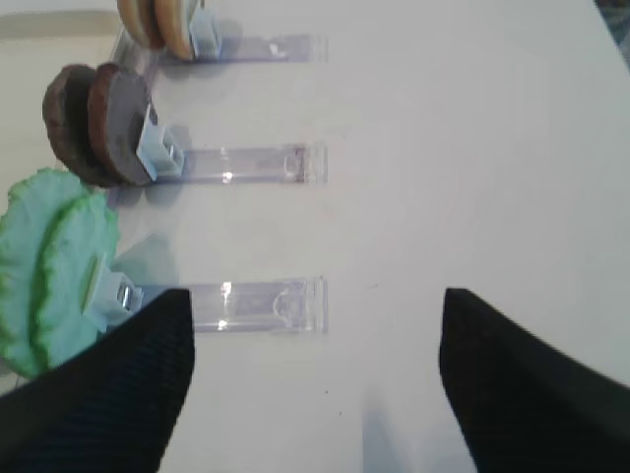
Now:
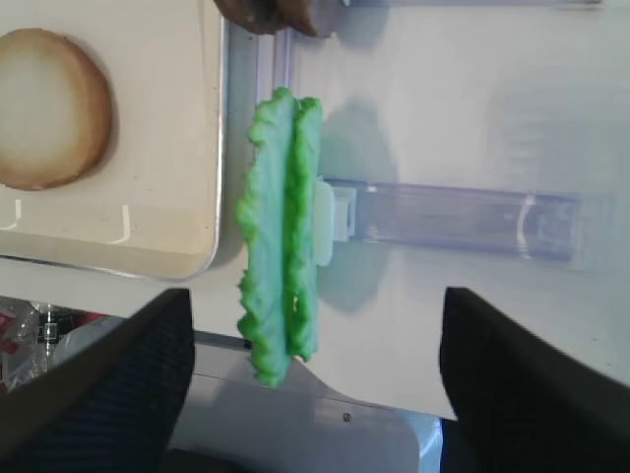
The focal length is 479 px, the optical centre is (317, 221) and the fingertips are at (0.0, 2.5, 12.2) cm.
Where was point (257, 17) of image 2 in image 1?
[79, 158]
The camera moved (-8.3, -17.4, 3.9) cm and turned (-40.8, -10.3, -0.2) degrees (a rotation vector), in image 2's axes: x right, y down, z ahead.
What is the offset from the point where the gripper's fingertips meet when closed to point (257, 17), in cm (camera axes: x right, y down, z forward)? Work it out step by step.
Same point in image 1: (79, 158)
Lens distortion: small
Without the rotation = (79, 158) rotated by (40.8, 10.3, 0.2) degrees = (102, -286)
Shift in y = -286 - 17 = -303 px
Pixels from centre = -286 - 221 = -507 px
Depth = (focal length · move down - pixels from centre · move ahead) / shift = (479 · (-17.4) - (-507) · 3.9) / (-303) = (-8334.6 - (-1977.3)) / (-303) = -6357.3 / (-303) = 21.0 cm
Right of the camera = (x - centre x) · depth / focal length = (257 - 317) · 21.0 / 479 = -2.6 cm
Down from the camera = (y - centre y) · depth / focal length = (17 - 221) · 21.0 / 479 = -8.9 cm
From the fingertips = (right, down, depth) - fingertips = (-2.6, -8.9, 21.0) - (0.0, 2.5, 12.2) = (-2.6, -11.4, 8.8) cm
Would the fingertips close on that exact spot? no
